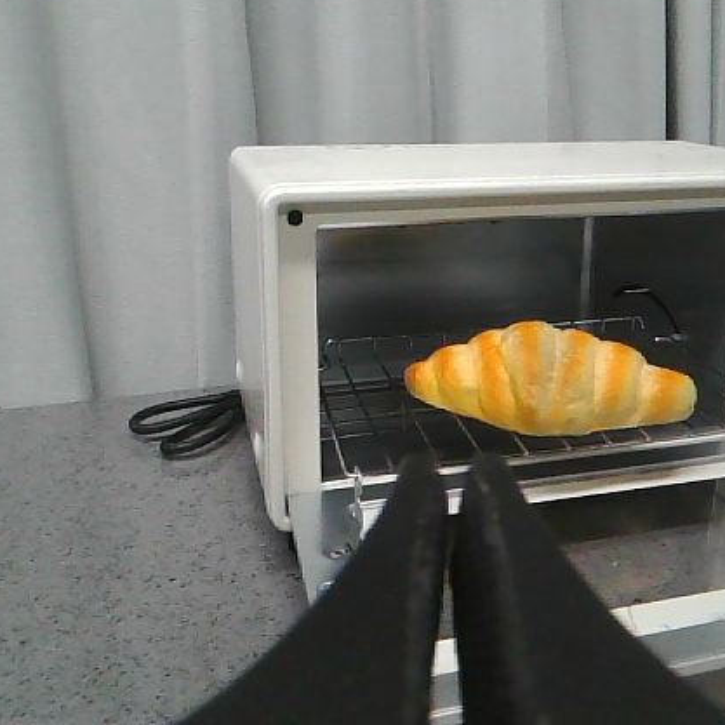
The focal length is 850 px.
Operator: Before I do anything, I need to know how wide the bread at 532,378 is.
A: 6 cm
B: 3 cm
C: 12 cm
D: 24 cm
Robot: A
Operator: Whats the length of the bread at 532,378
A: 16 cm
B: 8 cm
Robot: A
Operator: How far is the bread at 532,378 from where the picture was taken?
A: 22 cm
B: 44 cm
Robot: B
